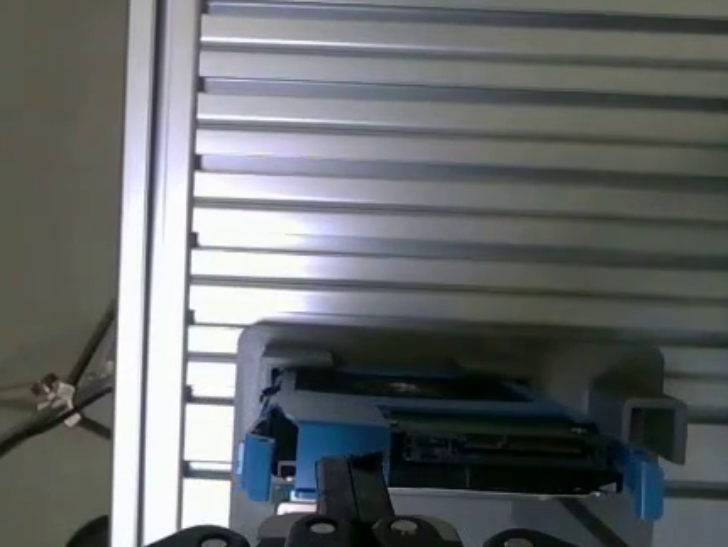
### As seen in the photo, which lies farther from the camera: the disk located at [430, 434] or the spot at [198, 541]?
disk located at [430, 434]

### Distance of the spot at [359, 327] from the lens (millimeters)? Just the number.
354

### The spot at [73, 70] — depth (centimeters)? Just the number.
114.7

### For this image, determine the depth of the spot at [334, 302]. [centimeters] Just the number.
35.3

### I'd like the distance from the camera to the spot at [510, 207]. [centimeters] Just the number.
36.4

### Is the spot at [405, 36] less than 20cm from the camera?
No

